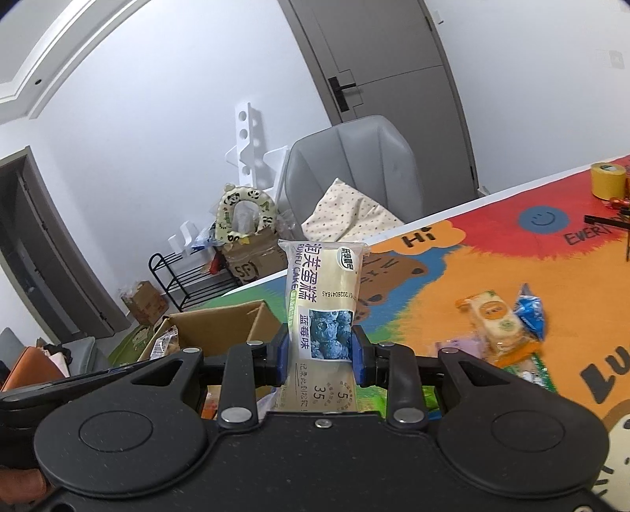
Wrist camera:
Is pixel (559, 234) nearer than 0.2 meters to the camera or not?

Nope.

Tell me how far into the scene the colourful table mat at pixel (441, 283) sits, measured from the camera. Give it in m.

0.367 meters.

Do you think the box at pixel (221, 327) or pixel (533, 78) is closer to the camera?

The box at pixel (221, 327).

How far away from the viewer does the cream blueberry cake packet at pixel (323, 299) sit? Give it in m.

0.139 meters.

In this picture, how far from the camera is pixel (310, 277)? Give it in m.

0.145 meters.

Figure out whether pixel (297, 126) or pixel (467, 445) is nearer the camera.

Pixel (467, 445).

